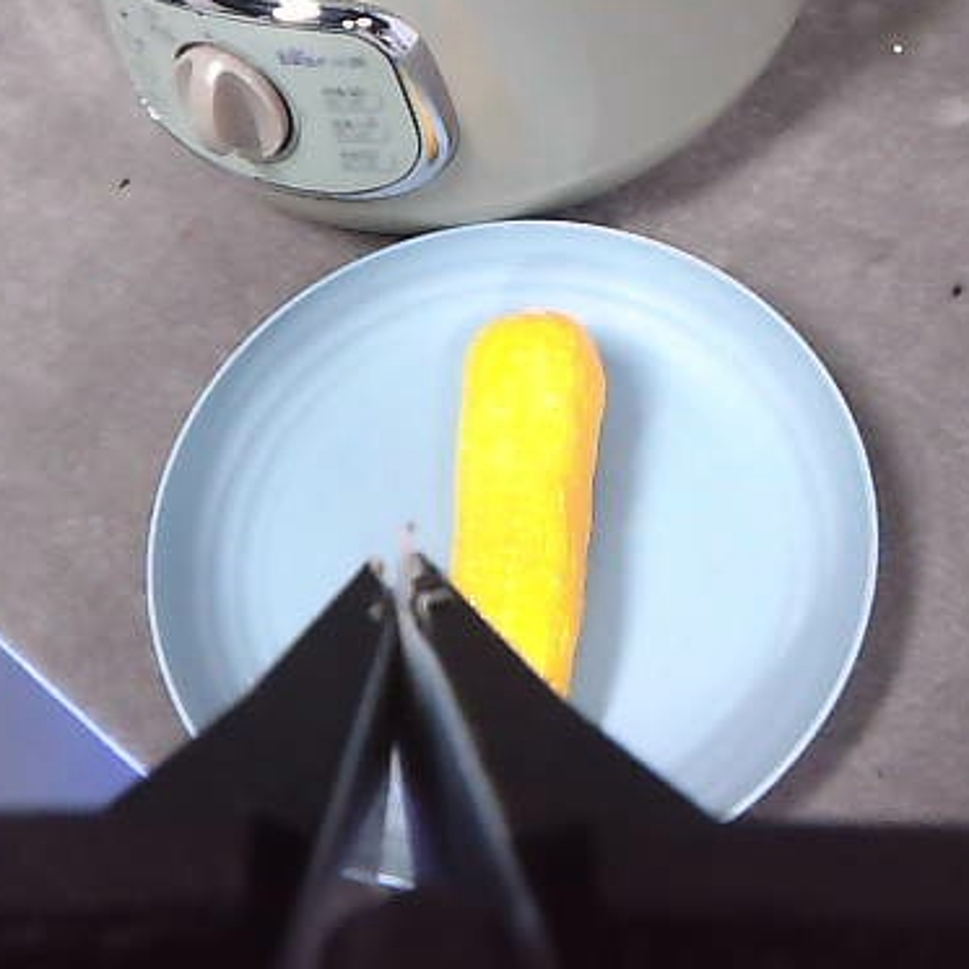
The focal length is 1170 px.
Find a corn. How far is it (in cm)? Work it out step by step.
Position in the image: (531, 398)
Opposite edges: (457, 492), (592, 506)
Size in pixels = sqrt((592 - 457)^2 + (506 - 492)^2) = 136 px
Actual size ≈ 3.7 cm
Depth = focal length * actual size / size in pixels = 1170 * 3.7 / 136 = 31.8 cm
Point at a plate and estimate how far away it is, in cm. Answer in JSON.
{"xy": [733, 497], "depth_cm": 33.0}
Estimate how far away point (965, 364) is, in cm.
34.3
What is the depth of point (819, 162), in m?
0.39
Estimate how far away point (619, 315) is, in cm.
36.8
